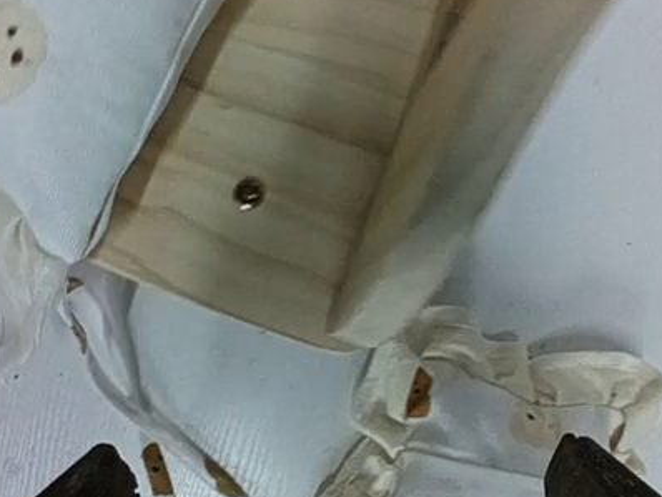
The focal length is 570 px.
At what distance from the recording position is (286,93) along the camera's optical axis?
0.241 meters

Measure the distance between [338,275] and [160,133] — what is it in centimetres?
9.6

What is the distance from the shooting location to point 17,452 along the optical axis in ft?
0.969

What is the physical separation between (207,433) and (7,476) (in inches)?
5.16

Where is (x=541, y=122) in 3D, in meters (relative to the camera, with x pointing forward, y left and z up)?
(0.360, -0.142, 0.083)

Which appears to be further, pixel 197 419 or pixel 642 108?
pixel 642 108

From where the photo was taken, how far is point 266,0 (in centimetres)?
24.7

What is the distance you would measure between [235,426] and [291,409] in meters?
0.034

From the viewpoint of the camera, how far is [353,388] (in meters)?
0.322

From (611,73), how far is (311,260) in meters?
0.288

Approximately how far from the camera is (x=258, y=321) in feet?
0.739

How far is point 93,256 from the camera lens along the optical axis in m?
0.224

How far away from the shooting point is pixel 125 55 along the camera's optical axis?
17.4cm

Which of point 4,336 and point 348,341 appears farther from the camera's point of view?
point 4,336

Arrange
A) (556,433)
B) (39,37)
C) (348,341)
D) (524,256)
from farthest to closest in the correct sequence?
(524,256) > (556,433) > (348,341) > (39,37)

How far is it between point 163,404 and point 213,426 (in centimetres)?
3.1

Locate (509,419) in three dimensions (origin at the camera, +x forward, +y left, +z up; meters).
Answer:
(0.276, -0.091, -0.089)

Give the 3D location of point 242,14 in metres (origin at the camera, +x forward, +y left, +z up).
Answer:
(0.245, 0.042, 0.107)

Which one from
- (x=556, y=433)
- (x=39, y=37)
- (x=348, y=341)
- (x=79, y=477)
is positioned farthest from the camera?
(x=556, y=433)

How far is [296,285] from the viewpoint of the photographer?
0.751 ft

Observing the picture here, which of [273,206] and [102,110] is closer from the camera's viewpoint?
[102,110]

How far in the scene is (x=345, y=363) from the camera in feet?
1.062
